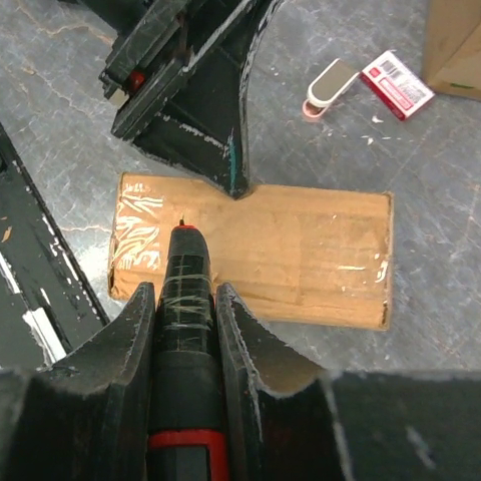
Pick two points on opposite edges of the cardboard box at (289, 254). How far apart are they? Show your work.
Physical size ≈ 16.2 cm
Opposite edges: (111, 240), (390, 262)
Apparent size = sqrt((390 - 111)^2 + (262 - 240)^2) = 280 px
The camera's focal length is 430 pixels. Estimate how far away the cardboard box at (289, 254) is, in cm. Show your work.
Depth = focal length * physical size / apparent size = 430 * 16.2 / 280 = 24.9 cm
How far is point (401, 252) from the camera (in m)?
0.435
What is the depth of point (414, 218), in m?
0.440
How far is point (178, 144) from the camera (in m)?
0.226
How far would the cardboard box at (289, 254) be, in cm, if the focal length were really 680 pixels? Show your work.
Depth = focal length * physical size / apparent size = 680 * 16.2 / 280 = 39.3 cm
